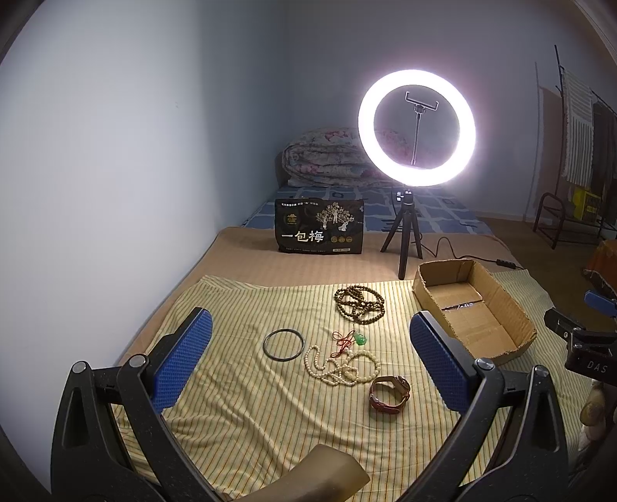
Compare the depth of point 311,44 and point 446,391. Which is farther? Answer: The more distant is point 311,44.
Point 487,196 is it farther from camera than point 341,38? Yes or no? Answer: yes
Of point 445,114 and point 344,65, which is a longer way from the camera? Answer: Point 344,65, it's more distant.
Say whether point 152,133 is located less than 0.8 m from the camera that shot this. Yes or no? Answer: yes
